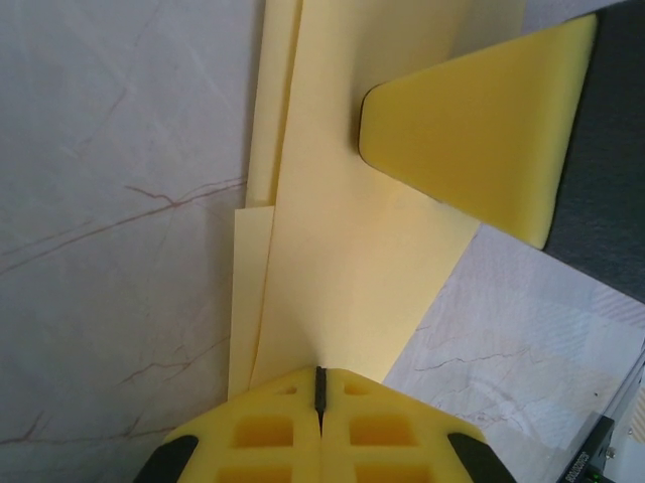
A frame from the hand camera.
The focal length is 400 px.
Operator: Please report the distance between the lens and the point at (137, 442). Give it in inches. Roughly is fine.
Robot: 3 in
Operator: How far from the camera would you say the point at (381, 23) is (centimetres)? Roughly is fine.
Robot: 8 cm
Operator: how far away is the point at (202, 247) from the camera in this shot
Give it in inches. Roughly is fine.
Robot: 3 in
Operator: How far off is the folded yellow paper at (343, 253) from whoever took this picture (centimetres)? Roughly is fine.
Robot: 9 cm
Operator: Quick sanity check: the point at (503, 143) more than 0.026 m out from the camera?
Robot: yes
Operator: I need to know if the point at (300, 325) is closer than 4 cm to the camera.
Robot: no
